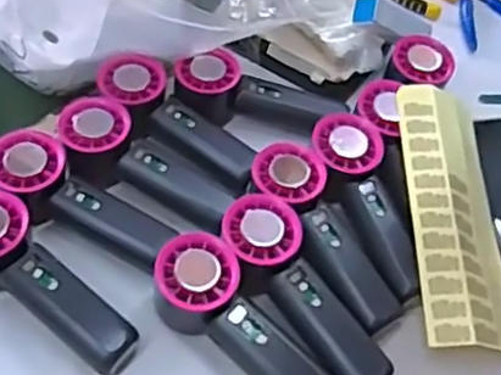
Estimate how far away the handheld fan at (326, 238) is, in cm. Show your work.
Edges: (268, 145), (396, 319)
Physical span ≈ 16.3 cm
Span in pixels = √((396 - 268)² + (319 - 145)²) = 216 px
Focal length ≈ 760 px
Distance from the camera = focal length · physical span / span in pixels = 760 · 16.3 / 216 = 57.4 cm
